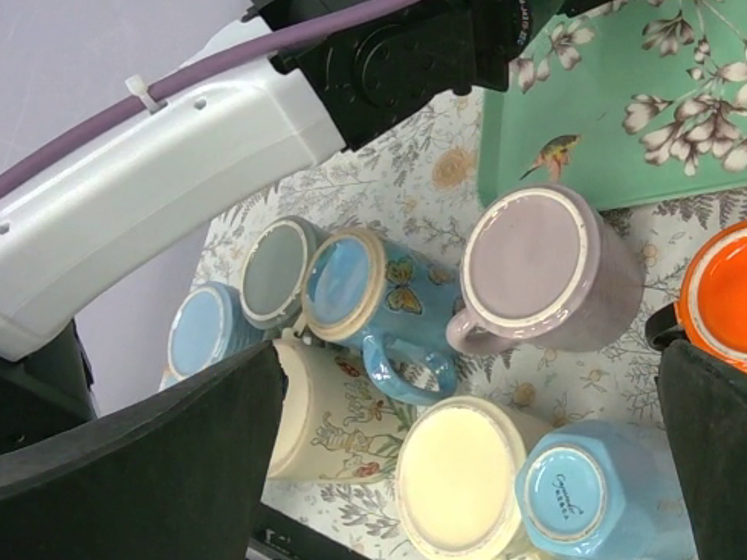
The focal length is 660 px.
In the image, which direction should the lilac mug at <553, 278> be nudged to increase its distance from the blue butterfly mug at <382, 296>, left or right? Format: JSON -> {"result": "right"}
Someone named the side of the lilac mug at <553, 278> that the blue butterfly mug at <382, 296> is on and got it wrong. Which side did they name, right or left? Format: JSON -> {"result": "right"}
When a scanner sweeps this picture from top to bottom, does it reach the cream mug at <472, 438> later than the lilac mug at <553, 278>? Format: JSON -> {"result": "yes"}
